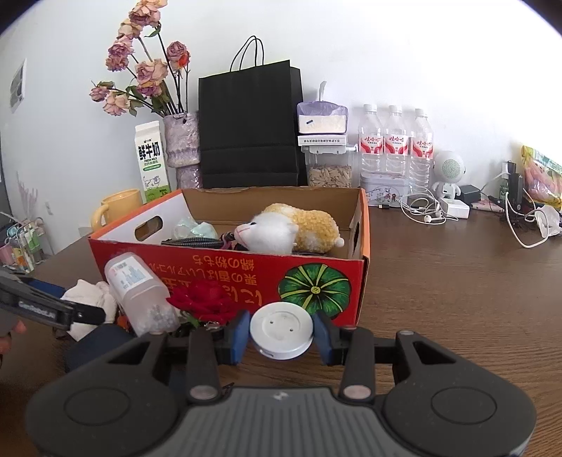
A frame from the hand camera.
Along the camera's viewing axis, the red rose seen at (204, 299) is 8 inches out.
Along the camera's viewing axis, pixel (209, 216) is 18 inches out.
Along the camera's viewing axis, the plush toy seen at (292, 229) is 10 inches out.
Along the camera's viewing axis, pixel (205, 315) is 8 inches out.
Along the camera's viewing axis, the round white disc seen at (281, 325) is 5 inches out.
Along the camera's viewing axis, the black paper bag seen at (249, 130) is 22 inches out.
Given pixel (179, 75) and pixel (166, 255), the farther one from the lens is pixel (179, 75).
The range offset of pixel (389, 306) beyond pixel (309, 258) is 2 inches.
